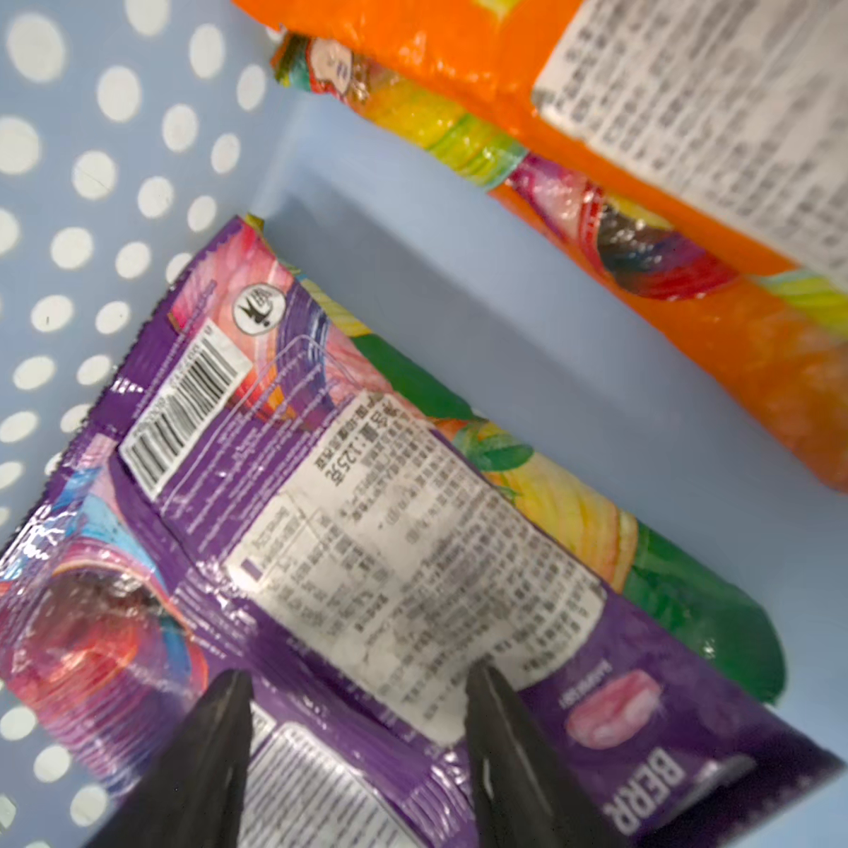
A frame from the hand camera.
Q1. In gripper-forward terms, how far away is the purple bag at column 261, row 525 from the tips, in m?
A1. 0.020 m

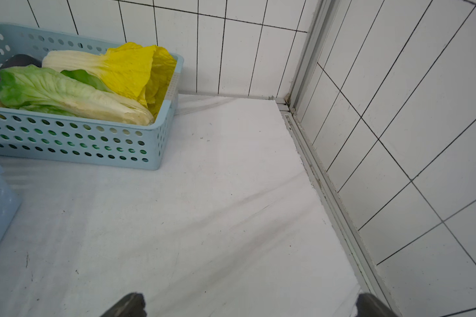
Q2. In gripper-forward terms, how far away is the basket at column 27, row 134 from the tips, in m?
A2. 0.204 m

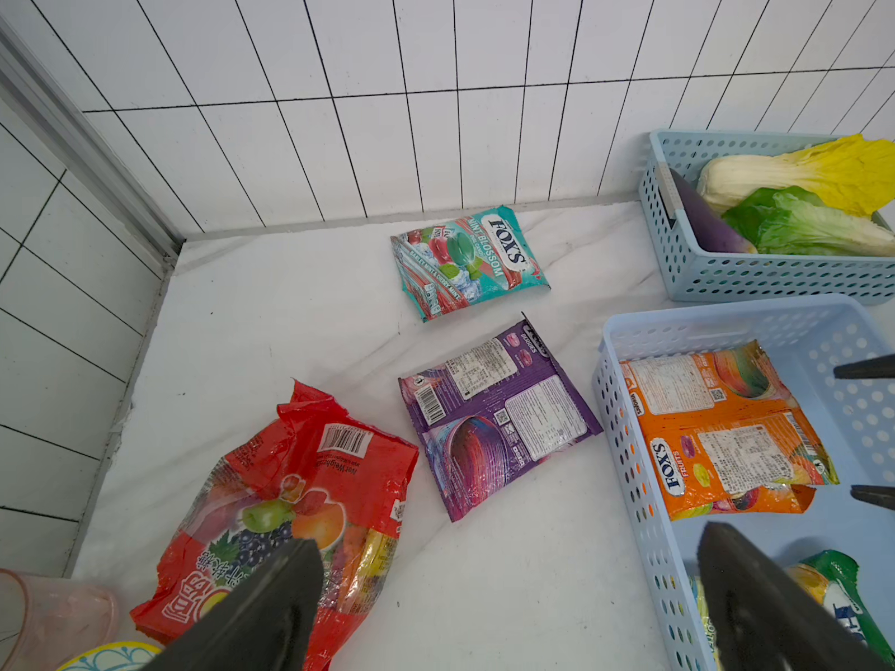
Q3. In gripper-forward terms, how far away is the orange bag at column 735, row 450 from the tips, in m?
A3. 0.178 m

